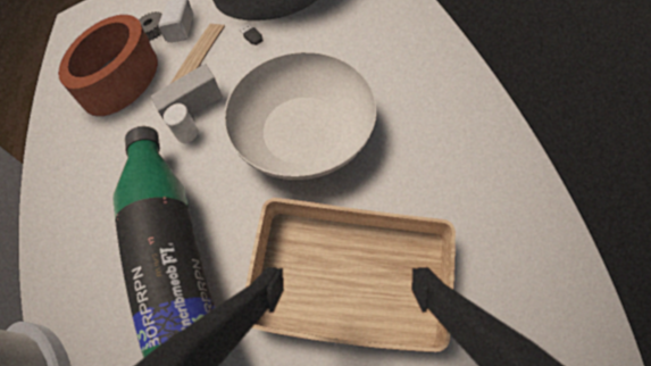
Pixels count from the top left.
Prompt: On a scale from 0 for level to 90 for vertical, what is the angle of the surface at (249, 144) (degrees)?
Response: 42 degrees

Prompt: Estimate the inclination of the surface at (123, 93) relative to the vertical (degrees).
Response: 0 degrees

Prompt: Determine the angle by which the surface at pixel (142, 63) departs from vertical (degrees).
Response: 0 degrees

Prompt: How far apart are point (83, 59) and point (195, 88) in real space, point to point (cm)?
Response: 16.7 centimetres

